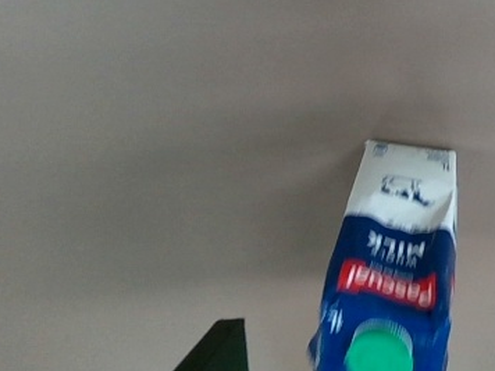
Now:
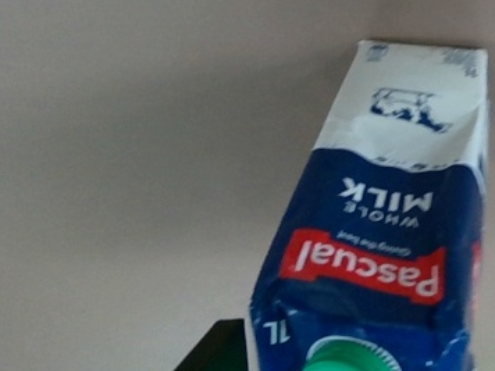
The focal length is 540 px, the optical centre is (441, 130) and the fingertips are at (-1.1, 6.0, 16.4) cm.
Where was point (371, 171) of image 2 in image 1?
[384, 231]
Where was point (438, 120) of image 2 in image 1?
[426, 198]
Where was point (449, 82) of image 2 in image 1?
[432, 173]
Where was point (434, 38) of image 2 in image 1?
[419, 141]
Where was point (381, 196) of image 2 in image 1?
[392, 247]
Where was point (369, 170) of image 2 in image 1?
[382, 230]
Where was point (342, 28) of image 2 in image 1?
[353, 129]
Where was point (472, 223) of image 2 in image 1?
[450, 263]
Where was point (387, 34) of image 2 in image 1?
[385, 136]
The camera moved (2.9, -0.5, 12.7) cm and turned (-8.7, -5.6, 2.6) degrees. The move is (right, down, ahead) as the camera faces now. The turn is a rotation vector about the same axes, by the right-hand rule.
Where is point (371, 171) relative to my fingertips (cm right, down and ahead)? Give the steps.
Same point in image 1: (384, 231)
Lens distortion: small
Corrected for the turn = (384, 231) rotated by (8.7, 5.6, -2.6) degrees = (440, 149)
Parallax in x = 440 − 371 = 69 px
Pixels from centre = 440 − 441 = -1 px
Depth = (focal length × move right − pixels from centre × move ahead) ÷ parallax = (540 × 2.9 − (-1) × 12.7) ÷ 69 = (1566 − (-12.7)) ÷ 69 = 1578.7 ÷ 69 = 22.9 cm
Right of the camera = (x − centre x) × depth ÷ focal length = (371 − 441) × 22.9 ÷ 540 = -3.0 cm
Down from the camera = (y − centre y) × depth ÷ focal length = (171 − 130) × 22.9 ÷ 540 = 1.7 cm
Offset = (right, down, depth) − fingertips = (-3.0, 1.7, 22.9) − (-1.1, 6.0, 16.4) = (-1.9, -4.3, 6.5) cm
Between the fingers? no
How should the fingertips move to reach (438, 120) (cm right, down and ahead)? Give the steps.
Same point in image 1: (426, 198)
Lens distortion: small
Corrected for the turn = (426, 198) rotated by (8.7, 5.6, -2.6) degrees = (480, 115)
Parallax in x = 480 − 438 = 42 px
Pixels from centre = 480 − 441 = 39 px
Depth = (focal length × move right − pixels from centre × move ahead) ÷ parallax = (540 × 2.9 − 39 × 12.7) ÷ 42 = (1566 − 495.3) ÷ 42 = 1070.7 ÷ 42 = 25.5 cm
Right of the camera = (x − centre x) × depth ÷ focal length = (438 − 441) × 25.5 ÷ 540 = -0.1 cm
Down from the camera = (y − centre y) × depth ÷ focal length = (120 − 130) × 25.5 ÷ 540 = -0.5 cm
Offset = (right, down, depth) − fingertips = (-0.1, -0.5, 25.5) − (-1.1, 6.0, 16.4) = (1.0, -6.5, 9.1) cm
Between the fingers? no
